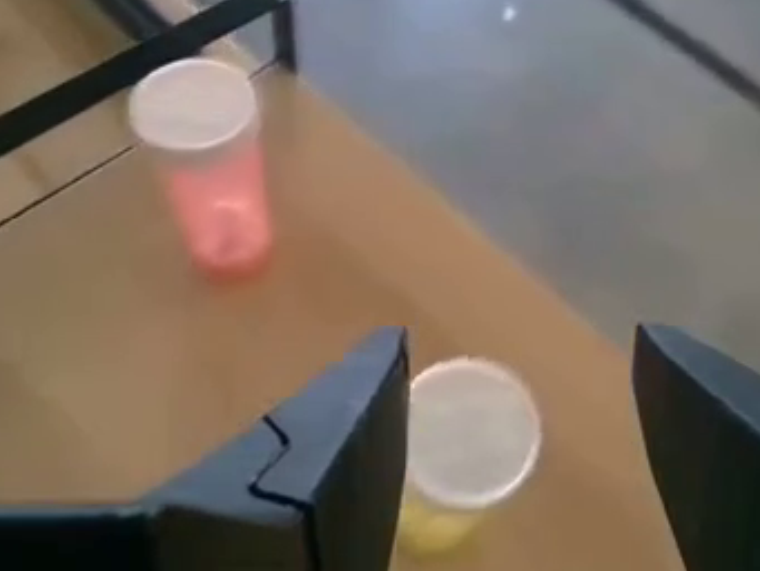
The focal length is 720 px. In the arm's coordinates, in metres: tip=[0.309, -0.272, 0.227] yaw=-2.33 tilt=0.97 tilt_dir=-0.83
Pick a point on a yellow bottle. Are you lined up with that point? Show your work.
Yellow bottle: at (462, 440)
Going straight down, the gripper lands at: (509, 410)
Error right in the image ≈ -0.009 m
Error up in the image ≈ -0.005 m
Image right, in the arm's axes = (cos(yaw), sin(yaw)) = (cos(-2.33), sin(-2.33)) = (-0.688, -0.725)
Image up, in the arm's axes = (-sin(yaw), cos(yaw)) = (0.725, -0.688)
Move = error right · image right + error up · image up = -0.009 · (-0.688, -0.725) + (-0.005) · (0.725, -0.688) = (0.003, 0.010) m
Target = tip + move = (0.309, -0.272) + (0.003, 0.010) = (0.312, -0.262) m
Distance to move = √(0.003² + 0.010²) = 0.010 m
Lined up (within 0.02 m)? 0.010 < 0.02, so yes
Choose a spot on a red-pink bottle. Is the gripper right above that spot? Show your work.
Red-pink bottle: at (210, 161)
Going straight down, the gripper lands at: (509, 410)
Error right in the image ≈ -0.063 m
Error up in the image ≈ 0.053 m
Image right, in the arm's axes = (cos(yaw), sin(yaw)) = (cos(-2.33), sin(-2.33)) = (-0.688, -0.725)
Image up, in the arm's axes = (-sin(yaw), cos(yaw)) = (0.725, -0.688)
Move = error right · image right + error up · image up = -0.063 · (-0.688, -0.725) + 0.053 · (0.725, -0.688) = (0.082, 0.009) m
Target = tip + move = (0.309, -0.272) + (0.082, 0.009) = (0.391, -0.263) m
Distance to move = √(0.082² + 0.009²) = 0.082 m
Lined up (within 0.02 m)? 0.082 ≥ 0.02, so no
